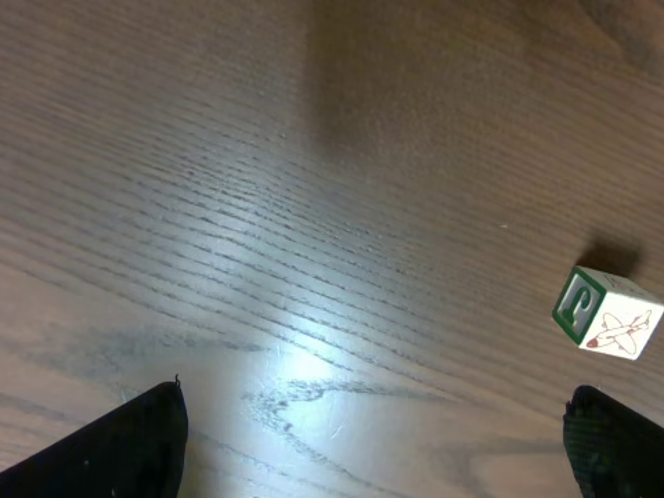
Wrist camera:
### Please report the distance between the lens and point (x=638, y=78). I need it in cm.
17.8

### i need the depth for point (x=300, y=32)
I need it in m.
0.178

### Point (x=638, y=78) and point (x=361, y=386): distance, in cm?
19.4

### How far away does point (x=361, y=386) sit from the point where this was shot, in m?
0.235

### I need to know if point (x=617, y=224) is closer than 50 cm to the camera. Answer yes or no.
yes

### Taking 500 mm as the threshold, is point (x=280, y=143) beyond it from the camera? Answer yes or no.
no

